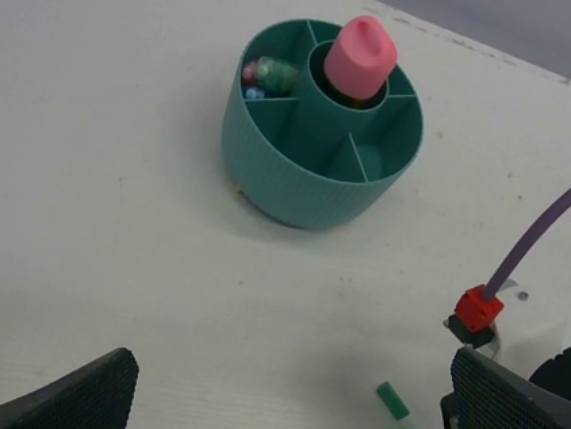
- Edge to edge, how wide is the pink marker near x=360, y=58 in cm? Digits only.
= 4.1
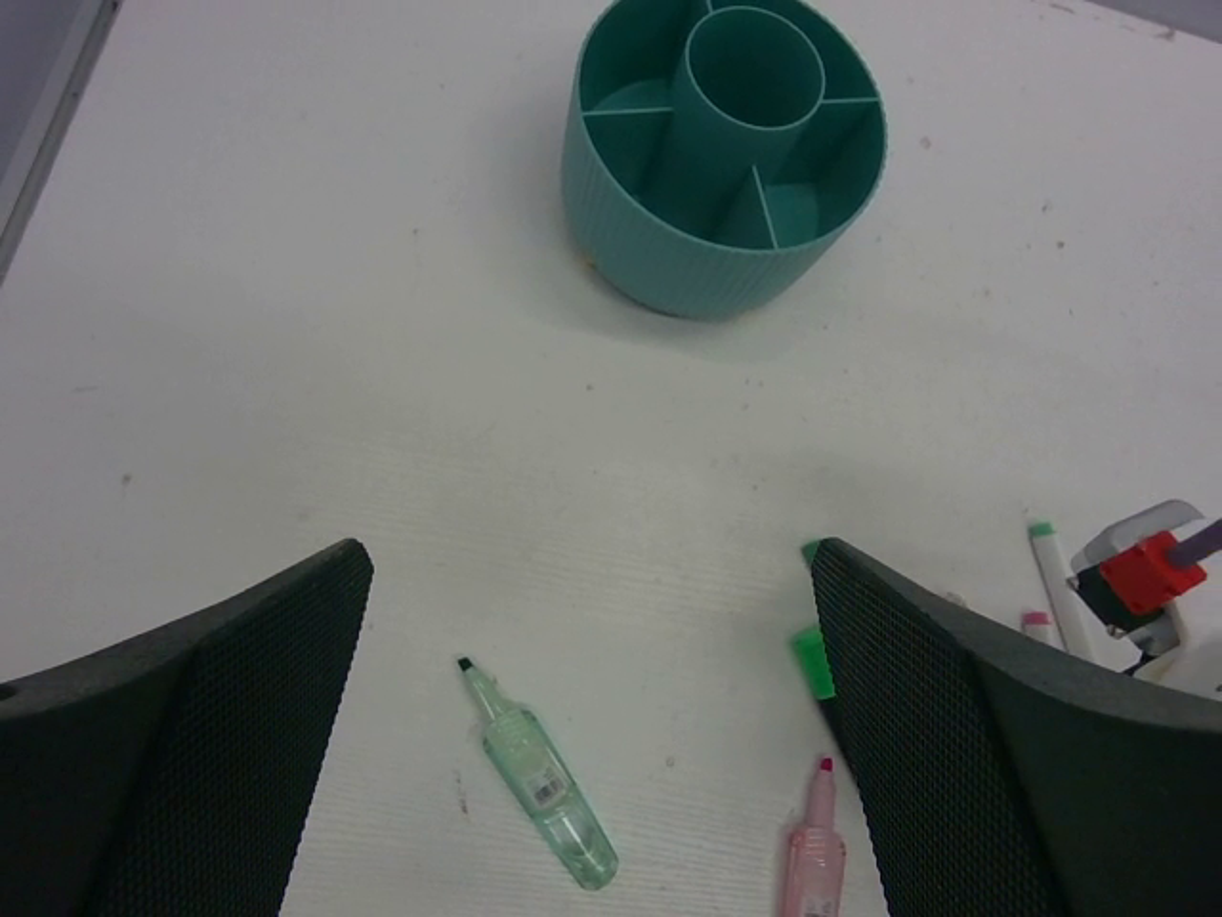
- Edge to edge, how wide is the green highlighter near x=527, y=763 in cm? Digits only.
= 2.5
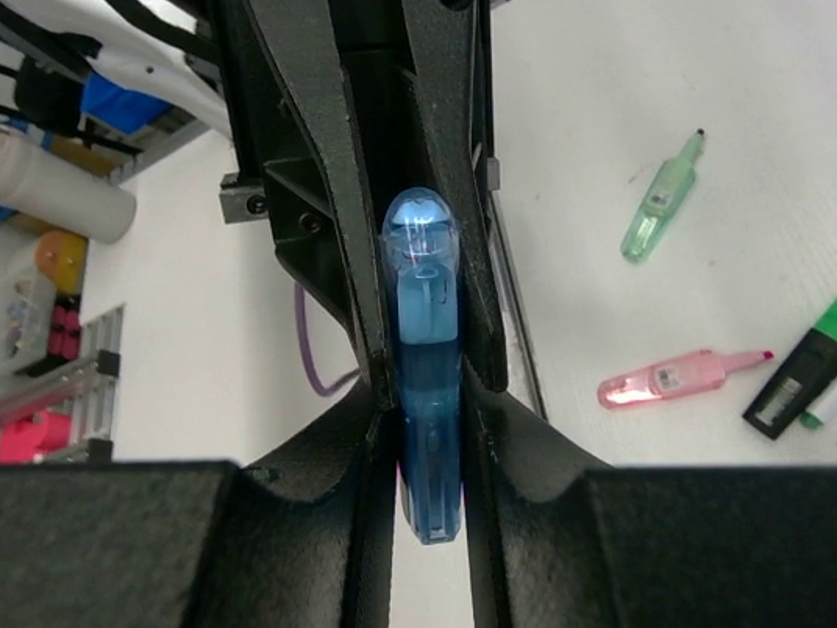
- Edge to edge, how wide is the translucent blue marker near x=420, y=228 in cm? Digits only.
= 1.1
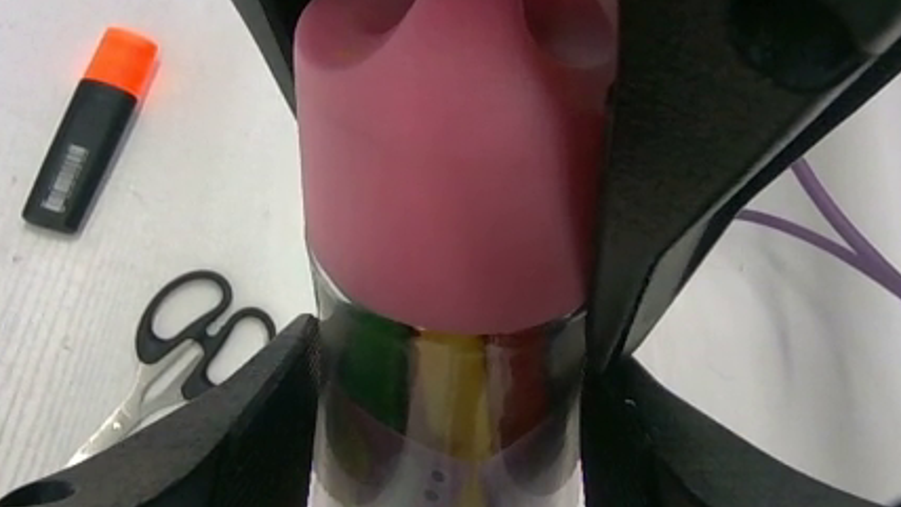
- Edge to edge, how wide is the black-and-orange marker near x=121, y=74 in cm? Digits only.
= 2.7
